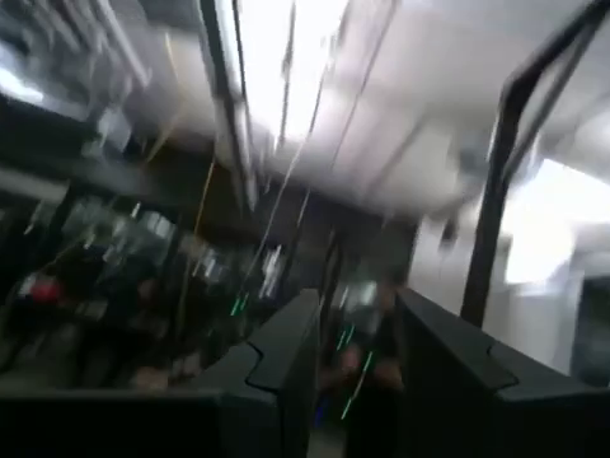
The z-distance from the camera to the spot at 202,299 is 405 cm.
The distance from the camera to the spot at 406,47 comes out to 206 cm.
As far as I can tell, the spot at 186,144 is 432 cm from the camera.
